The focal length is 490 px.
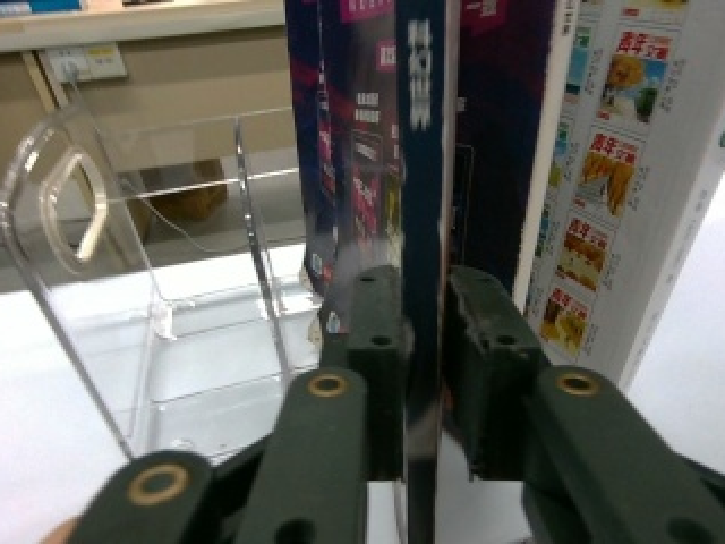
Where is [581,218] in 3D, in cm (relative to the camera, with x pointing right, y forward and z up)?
(9.4, 20.7, 2.3)

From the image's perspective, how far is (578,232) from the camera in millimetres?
209

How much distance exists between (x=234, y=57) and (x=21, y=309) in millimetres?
1198

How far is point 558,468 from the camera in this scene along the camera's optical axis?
6.1 cm

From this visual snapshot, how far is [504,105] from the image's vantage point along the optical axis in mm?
123

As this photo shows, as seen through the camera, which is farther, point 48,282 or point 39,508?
point 39,508

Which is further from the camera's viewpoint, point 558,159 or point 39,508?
point 39,508

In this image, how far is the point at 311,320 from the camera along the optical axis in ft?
1.04

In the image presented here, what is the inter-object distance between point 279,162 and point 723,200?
38.4 centimetres

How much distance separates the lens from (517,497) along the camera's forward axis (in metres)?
0.21

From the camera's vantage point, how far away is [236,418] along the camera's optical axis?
264 millimetres

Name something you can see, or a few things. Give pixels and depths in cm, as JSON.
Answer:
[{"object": "dark magazine", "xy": [418, 171], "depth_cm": 7.0}]

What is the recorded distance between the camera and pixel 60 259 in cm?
19.7

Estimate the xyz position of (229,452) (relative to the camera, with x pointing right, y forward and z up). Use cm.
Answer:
(-6.5, 24.6, -8.9)

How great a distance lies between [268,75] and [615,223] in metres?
1.41

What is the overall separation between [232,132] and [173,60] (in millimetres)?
1252

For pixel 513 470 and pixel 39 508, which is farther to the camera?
pixel 39 508

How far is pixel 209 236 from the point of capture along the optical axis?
5.912 ft
